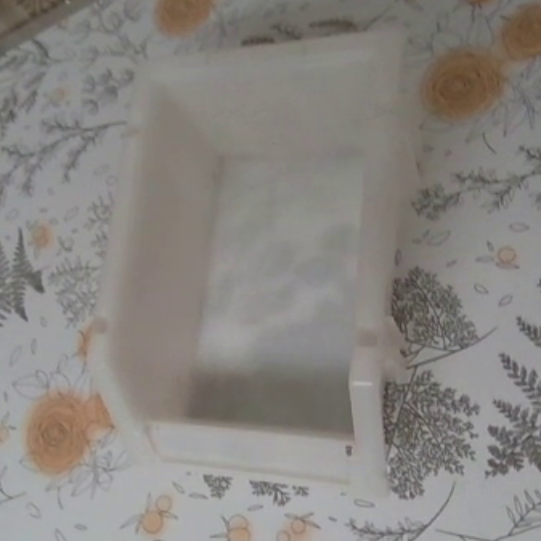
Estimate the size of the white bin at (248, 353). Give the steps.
Physical size ≈ 18.1 cm
Edges: (233, 470), (281, 46)
Size in pixels = √((281 - 233)² + (470 - 46)²) = 427 px
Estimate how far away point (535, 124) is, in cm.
29.6
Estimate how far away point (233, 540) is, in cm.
30.4
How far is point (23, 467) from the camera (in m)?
0.35
